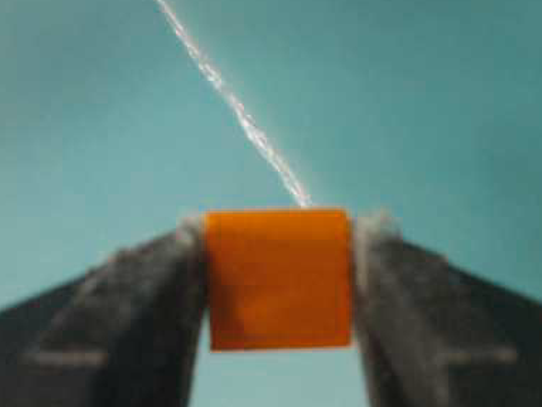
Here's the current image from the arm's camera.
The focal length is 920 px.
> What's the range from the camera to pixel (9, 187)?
34.1 centimeters
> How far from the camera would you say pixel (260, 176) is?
34.9 centimeters
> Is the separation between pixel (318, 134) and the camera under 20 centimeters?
No
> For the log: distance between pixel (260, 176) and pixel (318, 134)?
2.9 centimeters
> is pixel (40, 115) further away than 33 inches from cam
No
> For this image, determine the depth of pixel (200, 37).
35.0 centimeters
